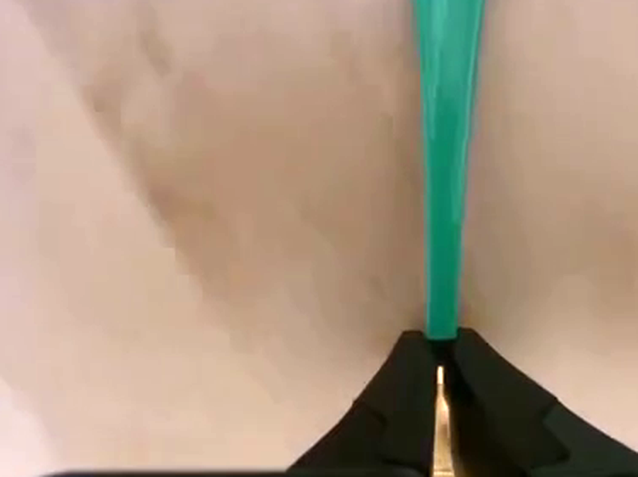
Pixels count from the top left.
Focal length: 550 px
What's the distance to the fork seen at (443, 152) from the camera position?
9 cm
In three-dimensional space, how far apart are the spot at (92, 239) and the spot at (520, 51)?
8 cm
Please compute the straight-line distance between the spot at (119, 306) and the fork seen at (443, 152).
7 cm
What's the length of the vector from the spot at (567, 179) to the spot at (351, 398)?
6 cm
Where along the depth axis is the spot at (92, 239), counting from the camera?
11 cm
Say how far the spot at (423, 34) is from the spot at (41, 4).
6 cm
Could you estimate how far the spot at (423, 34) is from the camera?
9 cm
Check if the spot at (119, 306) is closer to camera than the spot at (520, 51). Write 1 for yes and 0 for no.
0
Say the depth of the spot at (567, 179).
10 cm
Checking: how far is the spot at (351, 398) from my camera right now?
11 cm
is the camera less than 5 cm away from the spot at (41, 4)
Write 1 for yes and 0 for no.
0
